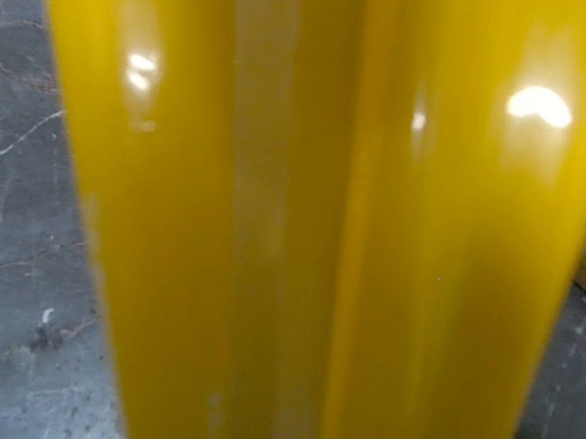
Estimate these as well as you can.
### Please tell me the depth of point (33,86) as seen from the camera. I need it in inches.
4.7 in

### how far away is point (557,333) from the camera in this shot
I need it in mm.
131 mm

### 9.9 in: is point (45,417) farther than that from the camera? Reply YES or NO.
NO

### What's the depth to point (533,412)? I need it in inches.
5.1 in

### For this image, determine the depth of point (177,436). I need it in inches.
2.4 in

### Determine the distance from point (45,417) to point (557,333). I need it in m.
0.158 m

